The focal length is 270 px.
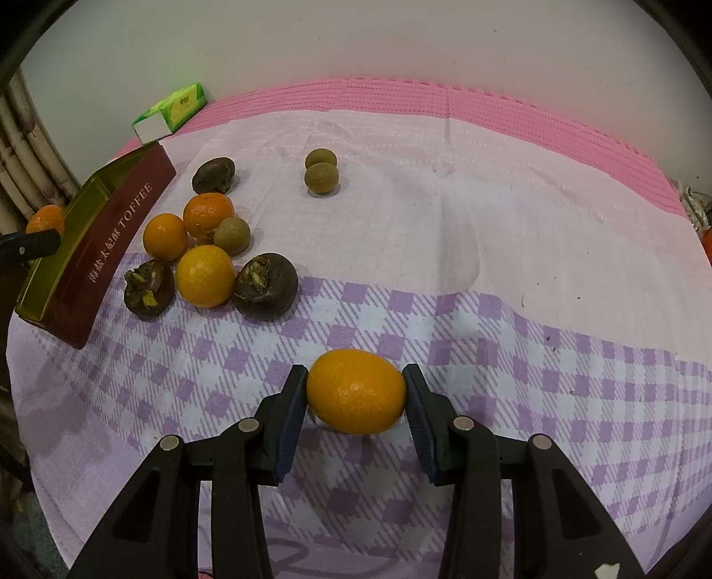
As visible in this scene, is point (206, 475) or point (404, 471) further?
point (404, 471)

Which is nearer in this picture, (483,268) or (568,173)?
(483,268)

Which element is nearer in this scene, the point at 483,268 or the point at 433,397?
the point at 433,397

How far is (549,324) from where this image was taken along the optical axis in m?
0.13

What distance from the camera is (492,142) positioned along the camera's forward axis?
0.22 meters

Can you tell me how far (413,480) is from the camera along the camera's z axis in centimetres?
10.2

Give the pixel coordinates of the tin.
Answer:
(111,232)

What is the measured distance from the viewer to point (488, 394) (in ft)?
0.33

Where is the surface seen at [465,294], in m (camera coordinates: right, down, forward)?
(0.056, -0.004, 0.131)

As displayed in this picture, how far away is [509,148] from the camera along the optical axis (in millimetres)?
219

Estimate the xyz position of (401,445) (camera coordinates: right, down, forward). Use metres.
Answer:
(0.021, 0.065, 0.111)

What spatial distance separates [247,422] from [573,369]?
0.17 metres

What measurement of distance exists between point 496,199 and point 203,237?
0.717 ft

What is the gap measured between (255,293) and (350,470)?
0.10m

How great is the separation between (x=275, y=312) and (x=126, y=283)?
0.16 meters

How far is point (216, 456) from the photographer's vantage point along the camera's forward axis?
60 millimetres

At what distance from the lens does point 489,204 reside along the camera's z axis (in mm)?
177

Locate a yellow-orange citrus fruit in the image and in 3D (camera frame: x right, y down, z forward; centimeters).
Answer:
(355,397), at (0.0, 3.4, 9.5)

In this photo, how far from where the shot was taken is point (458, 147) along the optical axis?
0.22 meters
